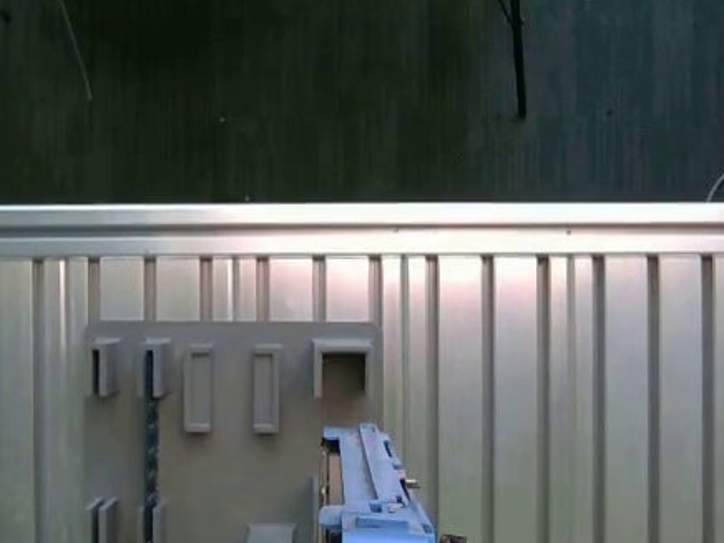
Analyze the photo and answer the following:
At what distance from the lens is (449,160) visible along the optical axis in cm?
131.3

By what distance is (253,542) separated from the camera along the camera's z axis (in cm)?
42.6

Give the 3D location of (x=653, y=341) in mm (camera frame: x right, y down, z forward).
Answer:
(208, 50, 474)

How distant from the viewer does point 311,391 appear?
17.65 inches

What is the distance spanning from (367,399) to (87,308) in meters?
0.206

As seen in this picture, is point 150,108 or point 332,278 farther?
point 150,108

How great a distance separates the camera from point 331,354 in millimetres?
446

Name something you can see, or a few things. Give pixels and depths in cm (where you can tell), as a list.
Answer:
- disk [371,517]
- grey fixture plate [226,482]: 44.1 cm

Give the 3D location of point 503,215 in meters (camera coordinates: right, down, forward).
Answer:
(0.100, -0.039, 0.472)

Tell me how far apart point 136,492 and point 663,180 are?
48.22 inches

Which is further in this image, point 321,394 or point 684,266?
point 684,266

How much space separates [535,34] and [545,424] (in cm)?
107.3

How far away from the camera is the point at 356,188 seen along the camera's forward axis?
1.297 m

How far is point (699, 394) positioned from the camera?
1.556 ft

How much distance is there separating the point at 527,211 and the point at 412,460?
19.4cm

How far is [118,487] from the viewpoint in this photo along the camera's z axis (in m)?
0.439

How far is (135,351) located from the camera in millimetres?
442

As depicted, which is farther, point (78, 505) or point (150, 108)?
point (150, 108)
